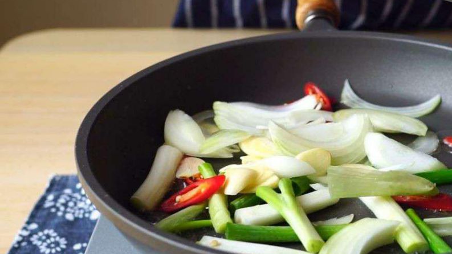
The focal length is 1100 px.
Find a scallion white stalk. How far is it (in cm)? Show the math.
Location: (375, 182)
Opposite edges: (329, 180), (436, 188)
Size in the image = sqrt((436 - 329)^2 + (188 - 180)^2) = 107 px
Actual size ≈ 5.7 cm
Depth = focal length * actual size / size in the image = 1100 * 5.7 / 107 = 58.6 cm
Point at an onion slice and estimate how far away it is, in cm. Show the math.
Location: (336, 147)
Opposite edges: (273, 140), (363, 139)
Size in the image = sqrt((363 - 273)^2 + (140 - 139)^2) = 90 px
Actual size ≈ 5.3 cm
Depth = focal length * actual size / size in the image = 1100 * 5.3 / 90 = 64.8 cm
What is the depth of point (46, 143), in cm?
74.5
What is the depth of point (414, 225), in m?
0.56
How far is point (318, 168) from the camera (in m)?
0.61
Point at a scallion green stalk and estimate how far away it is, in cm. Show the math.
Location: (273, 232)
Opposite edges: (224, 233), (347, 225)
Size in the image = sqrt((347 - 224)^2 + (233 - 225)^2) = 123 px
Actual size ≈ 6.2 cm
Depth = focal length * actual size / size in the image = 1100 * 6.2 / 123 = 55.4 cm
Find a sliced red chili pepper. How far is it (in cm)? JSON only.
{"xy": [432, 202], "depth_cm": 59.5}
